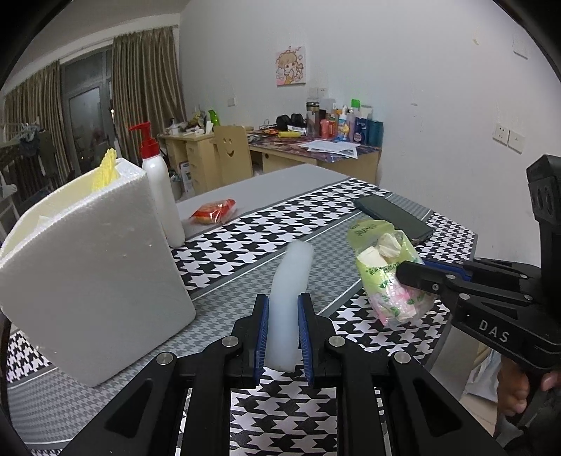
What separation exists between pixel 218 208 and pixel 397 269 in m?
0.309

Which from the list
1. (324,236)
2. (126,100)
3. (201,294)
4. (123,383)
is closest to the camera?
(123,383)

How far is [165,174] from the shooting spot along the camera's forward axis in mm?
260

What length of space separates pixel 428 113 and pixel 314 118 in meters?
0.652

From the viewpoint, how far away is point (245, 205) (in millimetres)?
428

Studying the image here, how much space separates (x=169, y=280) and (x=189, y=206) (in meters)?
0.309

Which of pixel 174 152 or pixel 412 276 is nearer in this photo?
pixel 412 276

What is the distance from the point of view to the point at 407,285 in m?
0.151

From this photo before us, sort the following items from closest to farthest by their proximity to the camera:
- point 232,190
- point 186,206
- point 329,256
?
point 329,256
point 186,206
point 232,190

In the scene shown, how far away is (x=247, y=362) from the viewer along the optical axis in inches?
2.78

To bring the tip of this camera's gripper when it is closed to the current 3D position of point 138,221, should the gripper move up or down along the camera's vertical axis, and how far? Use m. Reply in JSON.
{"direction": "up", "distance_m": 0.051}

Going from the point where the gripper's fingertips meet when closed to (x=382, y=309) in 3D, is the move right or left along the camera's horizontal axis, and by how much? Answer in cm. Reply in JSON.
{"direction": "right", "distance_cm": 8.3}

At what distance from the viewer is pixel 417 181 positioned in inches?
37.89

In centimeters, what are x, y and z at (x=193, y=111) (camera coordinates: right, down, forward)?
(-134.1, -201.2, 262.2)

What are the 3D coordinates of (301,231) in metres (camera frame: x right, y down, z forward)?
(0.031, -0.021, 0.348)

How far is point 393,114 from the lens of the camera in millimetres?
883

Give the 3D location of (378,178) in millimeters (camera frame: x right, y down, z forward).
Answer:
(567, -394, 1148)

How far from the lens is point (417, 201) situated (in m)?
1.009

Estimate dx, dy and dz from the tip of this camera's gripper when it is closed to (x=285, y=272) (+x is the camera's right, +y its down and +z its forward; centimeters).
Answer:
(0.2, -1.7, 1.1)

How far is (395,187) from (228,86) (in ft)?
6.337

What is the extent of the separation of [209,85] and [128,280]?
2.836 m

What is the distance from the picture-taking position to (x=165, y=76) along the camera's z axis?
2.316 m

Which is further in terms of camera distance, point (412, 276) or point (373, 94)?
point (373, 94)

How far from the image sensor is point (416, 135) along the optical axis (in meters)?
0.848

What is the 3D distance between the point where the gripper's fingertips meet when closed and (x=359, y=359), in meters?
0.070

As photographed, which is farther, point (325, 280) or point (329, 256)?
point (329, 256)

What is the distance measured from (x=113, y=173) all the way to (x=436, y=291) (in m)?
0.297
